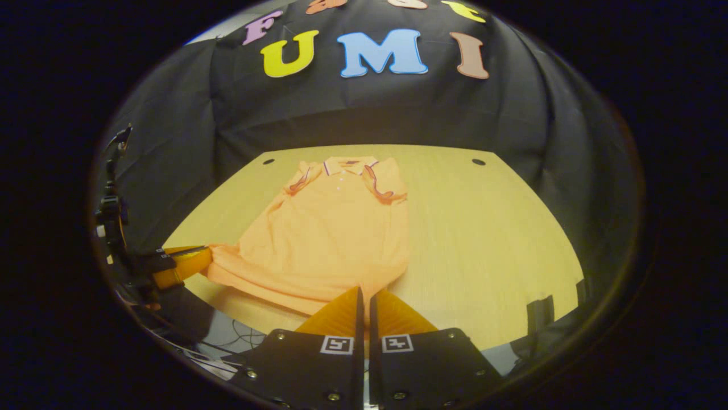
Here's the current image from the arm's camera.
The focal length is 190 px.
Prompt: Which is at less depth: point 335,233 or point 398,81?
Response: Point 335,233.

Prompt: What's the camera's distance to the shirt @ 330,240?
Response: 326mm.

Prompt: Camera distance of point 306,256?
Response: 295mm.

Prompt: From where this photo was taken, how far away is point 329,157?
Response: 651mm.

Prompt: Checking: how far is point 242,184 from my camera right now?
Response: 542mm.

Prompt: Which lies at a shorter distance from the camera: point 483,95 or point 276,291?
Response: Point 276,291.

